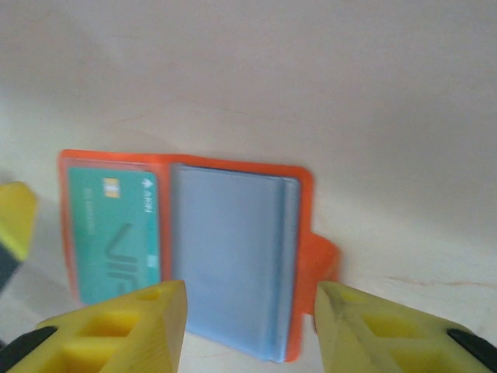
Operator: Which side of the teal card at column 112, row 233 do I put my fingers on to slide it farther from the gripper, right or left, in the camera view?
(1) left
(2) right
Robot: 2
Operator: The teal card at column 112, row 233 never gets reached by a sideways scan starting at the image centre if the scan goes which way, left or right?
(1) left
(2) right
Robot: 2
